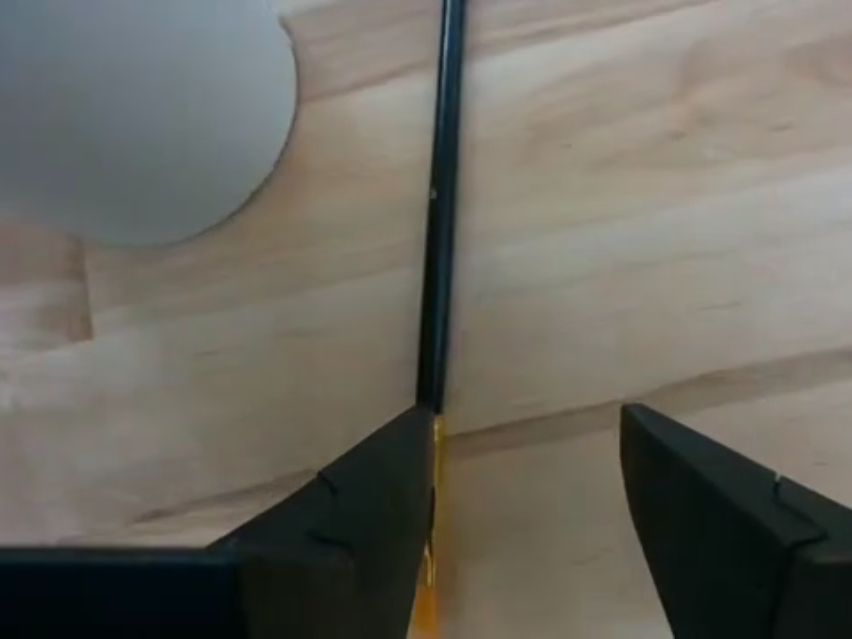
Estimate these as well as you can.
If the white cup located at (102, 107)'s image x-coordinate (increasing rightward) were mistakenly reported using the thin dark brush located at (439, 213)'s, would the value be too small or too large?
Too large
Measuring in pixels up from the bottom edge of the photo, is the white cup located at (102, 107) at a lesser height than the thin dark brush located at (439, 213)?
No
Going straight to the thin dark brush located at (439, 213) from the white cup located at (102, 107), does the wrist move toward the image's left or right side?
Right
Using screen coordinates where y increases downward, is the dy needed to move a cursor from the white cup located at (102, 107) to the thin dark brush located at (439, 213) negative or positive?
Positive
